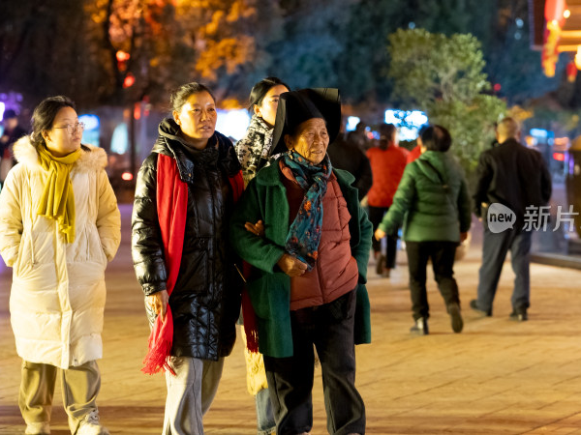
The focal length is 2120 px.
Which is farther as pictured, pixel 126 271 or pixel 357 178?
pixel 126 271

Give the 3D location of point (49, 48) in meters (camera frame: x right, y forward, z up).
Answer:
(-6.41, 56.45, 4.50)

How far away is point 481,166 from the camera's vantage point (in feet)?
64.8

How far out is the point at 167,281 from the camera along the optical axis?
31.7 ft

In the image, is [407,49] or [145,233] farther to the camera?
[407,49]

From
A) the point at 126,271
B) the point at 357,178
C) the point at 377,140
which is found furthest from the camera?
the point at 377,140

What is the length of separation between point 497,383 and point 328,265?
15.1ft

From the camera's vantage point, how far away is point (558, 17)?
33703 millimetres

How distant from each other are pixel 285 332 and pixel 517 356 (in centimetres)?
672

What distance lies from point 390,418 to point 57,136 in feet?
8.59

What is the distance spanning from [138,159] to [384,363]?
53.0 metres

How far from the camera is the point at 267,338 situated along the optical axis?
976 centimetres

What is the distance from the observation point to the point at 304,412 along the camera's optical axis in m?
10.1

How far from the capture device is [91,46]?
60.8m

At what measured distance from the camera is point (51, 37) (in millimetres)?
56420

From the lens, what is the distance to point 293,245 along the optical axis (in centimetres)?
956

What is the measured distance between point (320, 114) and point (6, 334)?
27.7 ft

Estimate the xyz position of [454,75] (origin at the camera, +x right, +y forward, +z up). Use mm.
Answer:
(3729, 48023, 3223)

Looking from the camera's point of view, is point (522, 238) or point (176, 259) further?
point (522, 238)

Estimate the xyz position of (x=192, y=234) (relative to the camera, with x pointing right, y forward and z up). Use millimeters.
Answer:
(-451, 9709, -78)

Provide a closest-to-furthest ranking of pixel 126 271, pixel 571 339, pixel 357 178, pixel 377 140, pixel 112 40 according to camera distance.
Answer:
pixel 571 339
pixel 357 178
pixel 126 271
pixel 377 140
pixel 112 40

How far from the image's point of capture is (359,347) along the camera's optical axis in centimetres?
1685

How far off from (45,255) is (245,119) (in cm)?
6808
